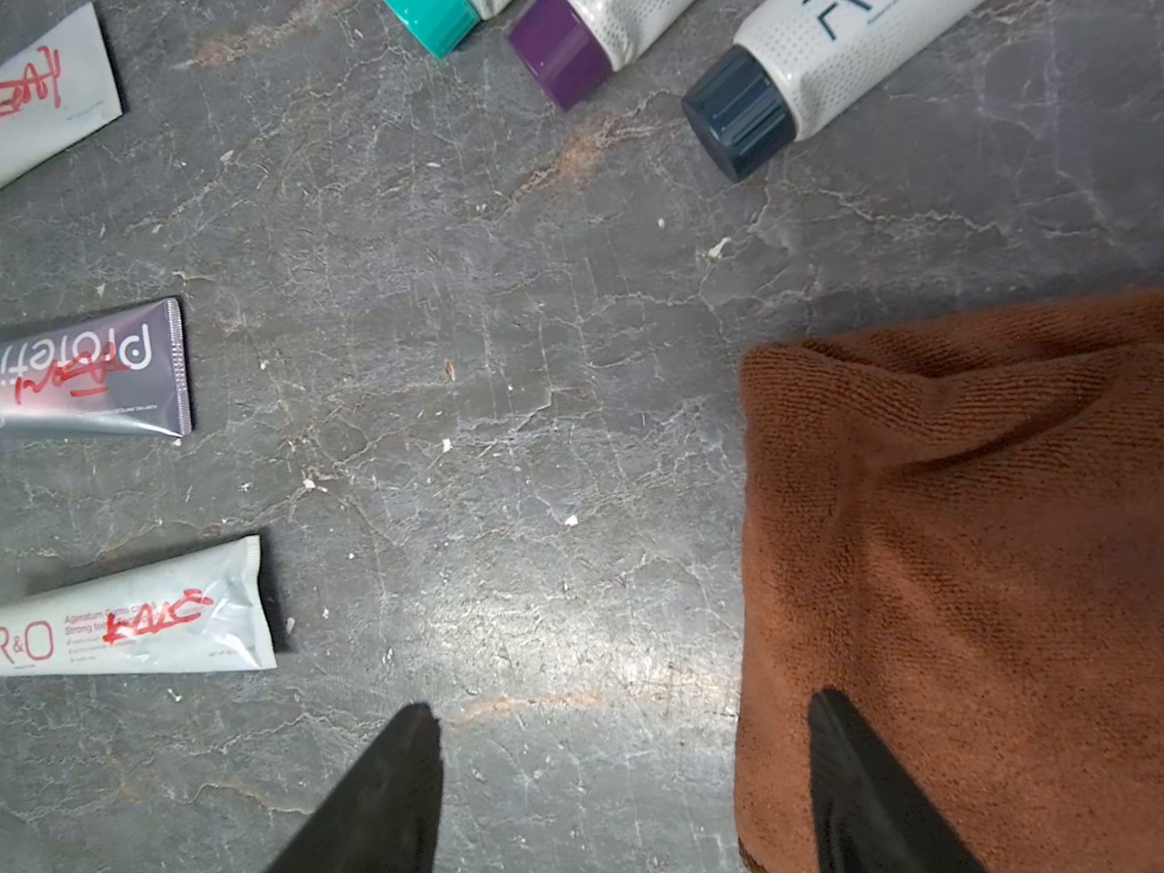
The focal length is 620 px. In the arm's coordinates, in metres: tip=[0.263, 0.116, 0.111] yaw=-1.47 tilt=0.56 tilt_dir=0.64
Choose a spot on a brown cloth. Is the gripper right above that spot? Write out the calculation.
Brown cloth: at (1135, 587)
Spot straight below the gripper: (723, 586)
Offset right in the picture ≈ 0.097 m
Offset up in the picture ≈ 0.014 m
Picture right, in the arm's axes = (cos(yaw), sin(yaw)) = (cos(-1.47), sin(-1.47)) = (0.101, -0.995)
Picture up, in the arm's axes = (-sin(yaw), cos(yaw)) = (0.995, 0.101)
Move = offset right × picture right + offset up × picture up = 0.097 × (0.101, -0.995) + 0.014 × (0.995, 0.101) = (0.024, -0.095) m
New position = tip + move = (0.263, 0.116) + (0.024, -0.095) = (0.287, 0.021) m
Distance to move = √(0.024² + (-0.095)²) = 0.098 m
Lined up (within 0.02 m)? 0.098 ≥ 0.02, so no
